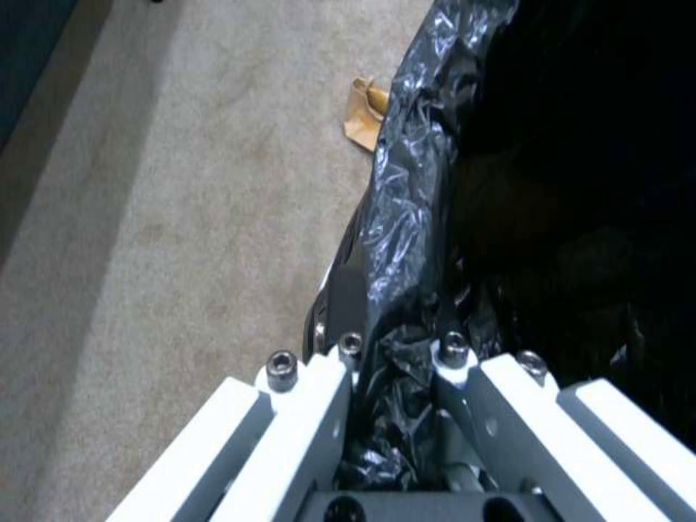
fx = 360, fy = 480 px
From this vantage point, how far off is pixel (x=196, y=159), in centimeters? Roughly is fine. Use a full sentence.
Along the camera's viewing axis, pixel (x=196, y=159) is 63 centimeters out.
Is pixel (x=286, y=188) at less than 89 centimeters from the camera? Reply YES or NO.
YES
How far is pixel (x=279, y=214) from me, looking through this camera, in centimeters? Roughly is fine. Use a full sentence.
The camera sees pixel (x=279, y=214) at a depth of 61 centimeters.
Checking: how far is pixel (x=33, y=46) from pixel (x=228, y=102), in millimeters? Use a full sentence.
Going straight from pixel (x=33, y=46) to pixel (x=228, y=102) covers 317 millimeters.
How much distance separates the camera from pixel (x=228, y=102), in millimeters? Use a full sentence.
The depth of pixel (x=228, y=102) is 689 millimeters.
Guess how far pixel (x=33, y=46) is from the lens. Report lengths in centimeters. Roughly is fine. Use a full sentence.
Pixel (x=33, y=46) has a depth from the camera of 40 centimeters.
